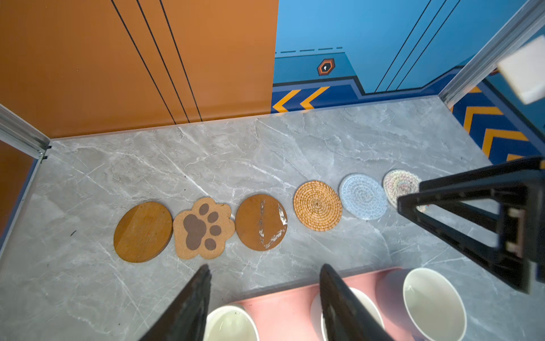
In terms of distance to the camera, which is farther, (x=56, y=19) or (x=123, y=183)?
(x=123, y=183)

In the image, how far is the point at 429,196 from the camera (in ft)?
0.488

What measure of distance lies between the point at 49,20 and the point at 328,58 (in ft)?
1.731

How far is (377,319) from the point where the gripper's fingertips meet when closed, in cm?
25.4

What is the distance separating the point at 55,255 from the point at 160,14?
464mm

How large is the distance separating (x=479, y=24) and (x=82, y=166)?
39.51 inches

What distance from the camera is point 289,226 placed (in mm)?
405

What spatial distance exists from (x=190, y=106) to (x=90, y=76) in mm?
199

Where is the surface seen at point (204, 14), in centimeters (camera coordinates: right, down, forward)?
(-11.1, -25.8, 34.7)

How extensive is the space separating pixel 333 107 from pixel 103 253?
25.82 inches

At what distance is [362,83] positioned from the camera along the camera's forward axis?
546mm

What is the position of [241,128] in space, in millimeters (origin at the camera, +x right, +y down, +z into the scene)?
(-65, -98, 521)

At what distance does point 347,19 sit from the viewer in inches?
15.66

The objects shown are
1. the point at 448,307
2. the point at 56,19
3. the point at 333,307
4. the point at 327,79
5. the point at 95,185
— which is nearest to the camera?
the point at 333,307

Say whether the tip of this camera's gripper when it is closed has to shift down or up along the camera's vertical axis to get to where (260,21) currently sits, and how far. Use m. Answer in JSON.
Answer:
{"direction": "up", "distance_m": 0.315}

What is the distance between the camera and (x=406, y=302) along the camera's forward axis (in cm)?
34.9

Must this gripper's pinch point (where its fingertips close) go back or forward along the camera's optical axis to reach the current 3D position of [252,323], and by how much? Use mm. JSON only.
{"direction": "forward", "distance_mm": 150}

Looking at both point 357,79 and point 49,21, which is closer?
point 49,21

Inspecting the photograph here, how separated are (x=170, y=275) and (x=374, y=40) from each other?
2.103ft

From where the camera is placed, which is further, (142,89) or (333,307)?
(142,89)

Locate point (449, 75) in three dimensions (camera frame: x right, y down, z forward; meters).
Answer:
(0.561, -0.261, 0.582)

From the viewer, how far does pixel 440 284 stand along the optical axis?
29.4cm

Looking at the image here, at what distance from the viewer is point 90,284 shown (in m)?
0.346

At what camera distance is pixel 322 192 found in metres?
0.438

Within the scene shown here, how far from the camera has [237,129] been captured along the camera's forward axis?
0.519 meters

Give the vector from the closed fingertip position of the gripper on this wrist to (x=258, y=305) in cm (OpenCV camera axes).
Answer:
(-1.2, 17.7, 24.4)

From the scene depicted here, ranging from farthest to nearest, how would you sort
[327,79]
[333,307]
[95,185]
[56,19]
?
1. [327,79]
2. [95,185]
3. [56,19]
4. [333,307]
